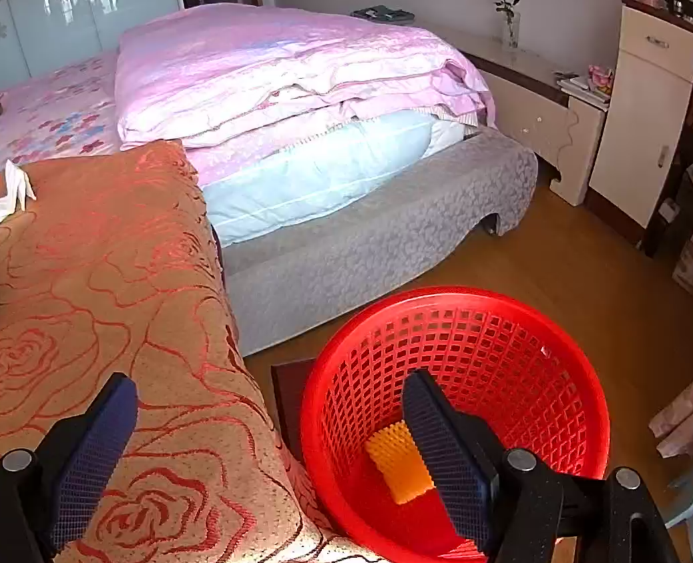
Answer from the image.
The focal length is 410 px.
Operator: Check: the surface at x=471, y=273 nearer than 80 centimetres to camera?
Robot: no
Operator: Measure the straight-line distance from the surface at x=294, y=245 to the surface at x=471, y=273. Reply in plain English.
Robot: They're about 53.6 centimetres apart.
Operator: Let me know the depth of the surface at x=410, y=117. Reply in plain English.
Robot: 88.3 centimetres from the camera.
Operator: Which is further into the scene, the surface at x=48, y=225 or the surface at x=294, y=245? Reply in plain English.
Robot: It's the surface at x=294, y=245.
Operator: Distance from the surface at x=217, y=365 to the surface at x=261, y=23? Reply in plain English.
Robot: Best guess: 119.1 centimetres.
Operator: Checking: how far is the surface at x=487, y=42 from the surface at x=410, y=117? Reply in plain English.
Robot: Straight line: 123.6 centimetres.
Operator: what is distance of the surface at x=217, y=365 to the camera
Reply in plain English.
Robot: Its depth is about 20.4 centimetres.
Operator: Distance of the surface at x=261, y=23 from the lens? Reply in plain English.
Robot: About 104.9 centimetres from the camera.
